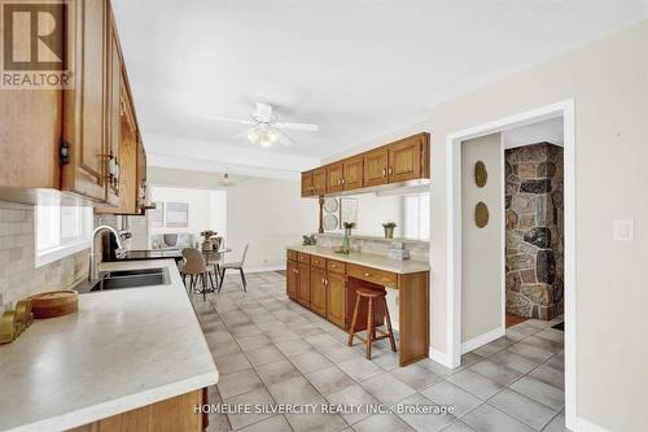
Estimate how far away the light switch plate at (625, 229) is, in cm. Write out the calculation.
Endpoints: (624, 218), (624, 241)
Actual size ≈ 13.0 cm
Apparent size = 241 - 218 = 23 px
Focal length ≈ 280 px
Depth = focal length · actual size / apparent size = 280 · 13.0 / 23 = 158.3 cm
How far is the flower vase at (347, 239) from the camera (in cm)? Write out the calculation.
Endpoints: (346, 228), (346, 254)
Actual size ≈ 34.4 cm
Apparent size = 254 - 228 = 26 px
Depth = focal length · actual size / apparent size = 280 · 34.4 / 26 = 370.5 cm
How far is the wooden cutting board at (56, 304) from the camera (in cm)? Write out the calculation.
Endpoints: (30, 308), (78, 300)
Actual size ≈ 21.5 cm
Apparent size = √((78 - 30)² + (308 - 300)²) = 49 px
Depth = focal length · actual size / apparent size = 280 · 21.5 / 49 = 122.9 cm
